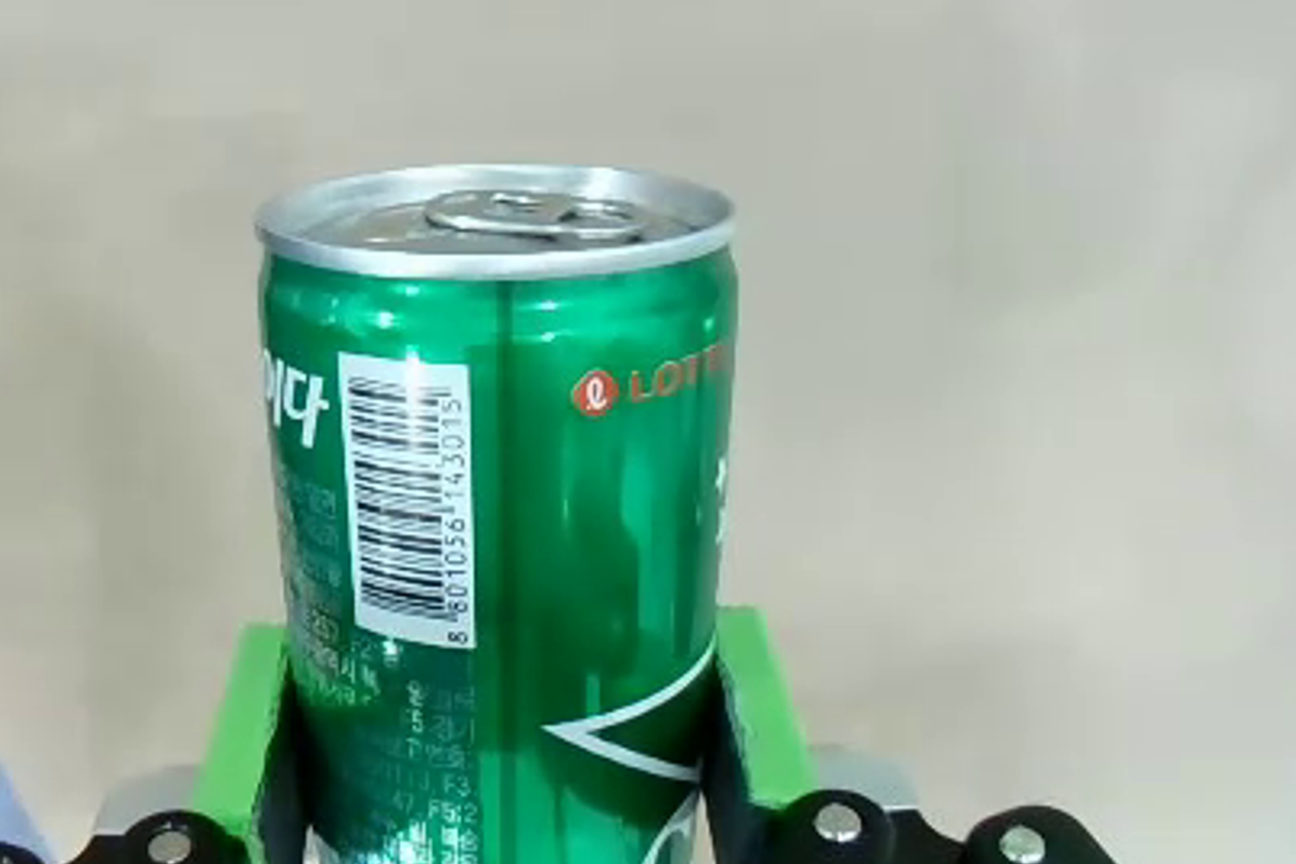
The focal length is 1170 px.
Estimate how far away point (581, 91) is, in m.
0.337
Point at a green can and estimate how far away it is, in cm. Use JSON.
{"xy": [498, 343], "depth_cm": 10.4}
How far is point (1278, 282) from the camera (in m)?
0.331
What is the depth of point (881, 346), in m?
0.349
